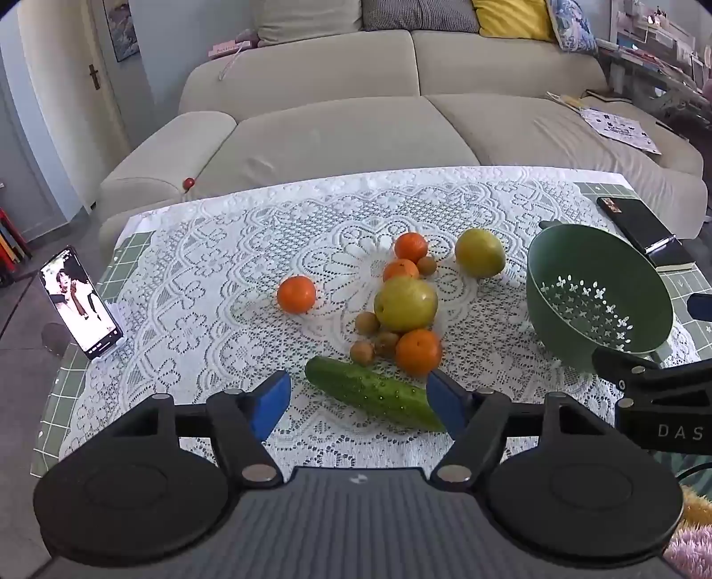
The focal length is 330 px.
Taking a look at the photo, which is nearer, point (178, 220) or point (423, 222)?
point (423, 222)

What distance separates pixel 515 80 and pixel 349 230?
1181mm

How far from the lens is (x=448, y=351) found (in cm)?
35.0

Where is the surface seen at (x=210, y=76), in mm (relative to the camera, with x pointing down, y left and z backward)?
(-900, 598, -1034)

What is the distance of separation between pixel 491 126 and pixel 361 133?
0.37 m

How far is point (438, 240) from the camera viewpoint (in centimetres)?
47.5

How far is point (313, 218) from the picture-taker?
0.55m

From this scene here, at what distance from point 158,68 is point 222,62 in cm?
42.8

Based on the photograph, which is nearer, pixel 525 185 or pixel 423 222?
pixel 423 222

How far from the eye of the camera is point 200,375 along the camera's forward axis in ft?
1.17

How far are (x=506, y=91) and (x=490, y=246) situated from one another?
3.774 ft

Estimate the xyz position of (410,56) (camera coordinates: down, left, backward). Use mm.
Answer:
(-940, -208, -1037)

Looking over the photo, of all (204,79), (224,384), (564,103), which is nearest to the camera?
(224,384)

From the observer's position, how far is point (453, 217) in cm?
51.2

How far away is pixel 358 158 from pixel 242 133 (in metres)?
0.50

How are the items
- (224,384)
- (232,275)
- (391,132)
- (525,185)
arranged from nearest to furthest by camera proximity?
(224,384) < (232,275) < (525,185) < (391,132)

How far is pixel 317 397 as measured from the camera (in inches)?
12.95

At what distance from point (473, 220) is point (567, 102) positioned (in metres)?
1.01

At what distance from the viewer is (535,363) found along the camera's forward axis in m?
0.32

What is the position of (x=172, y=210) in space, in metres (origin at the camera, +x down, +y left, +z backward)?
(-0.196, 0.414, -0.645)

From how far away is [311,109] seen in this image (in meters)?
1.00

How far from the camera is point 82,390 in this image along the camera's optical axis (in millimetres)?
344
